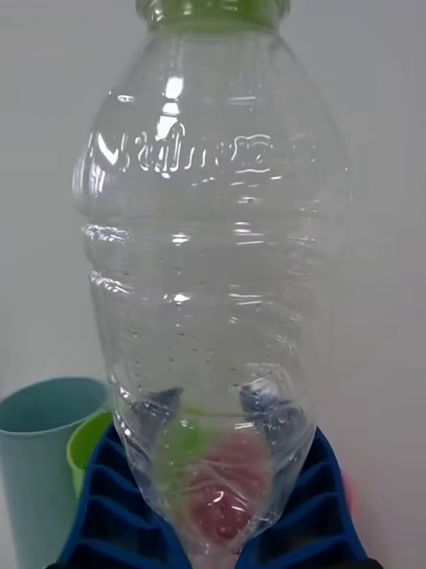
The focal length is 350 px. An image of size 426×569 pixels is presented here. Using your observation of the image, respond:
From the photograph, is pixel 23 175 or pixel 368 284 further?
pixel 23 175

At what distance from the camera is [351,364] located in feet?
1.416

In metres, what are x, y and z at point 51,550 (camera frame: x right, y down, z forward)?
(-0.219, 0.367, 0.480)

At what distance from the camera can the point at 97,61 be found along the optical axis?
21.47 inches

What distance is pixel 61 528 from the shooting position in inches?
18.77

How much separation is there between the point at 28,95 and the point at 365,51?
549mm

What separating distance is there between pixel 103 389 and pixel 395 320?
43.9 centimetres

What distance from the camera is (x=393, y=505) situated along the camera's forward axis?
41.2cm

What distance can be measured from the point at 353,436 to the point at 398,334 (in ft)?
0.466

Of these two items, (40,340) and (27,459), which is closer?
(27,459)

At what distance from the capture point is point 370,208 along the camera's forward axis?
393 millimetres

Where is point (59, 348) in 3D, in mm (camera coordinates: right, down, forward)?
(-313, 127, 727)

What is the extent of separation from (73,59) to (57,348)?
0.537 m

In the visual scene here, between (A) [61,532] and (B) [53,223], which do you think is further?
(B) [53,223]

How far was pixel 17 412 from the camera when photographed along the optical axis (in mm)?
529

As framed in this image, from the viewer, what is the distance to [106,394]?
558mm

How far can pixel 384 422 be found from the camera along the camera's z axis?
417mm
